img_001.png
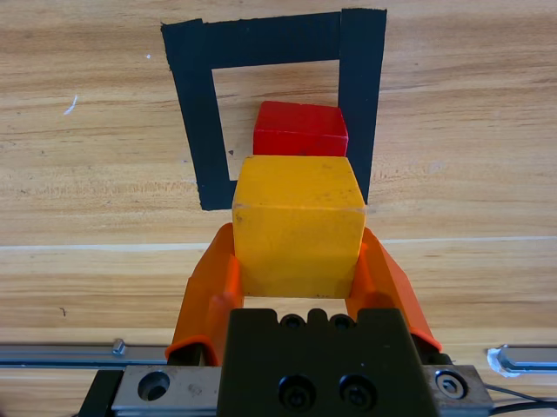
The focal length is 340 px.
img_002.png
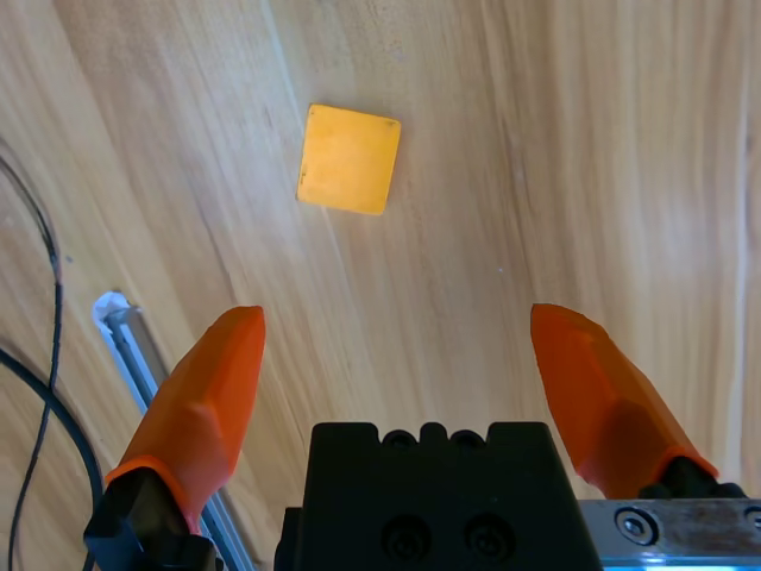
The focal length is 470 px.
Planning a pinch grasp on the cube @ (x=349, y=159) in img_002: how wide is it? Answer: To grasp the cube @ (x=349, y=159) in img_002, the gripper must open about 3.8 centimetres.
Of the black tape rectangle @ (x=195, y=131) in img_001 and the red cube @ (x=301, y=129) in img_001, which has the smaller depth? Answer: In the depth comparison of the black tape rectangle @ (x=195, y=131) in img_001 and the red cube @ (x=301, y=129) in img_001, the closer one is the red cube.
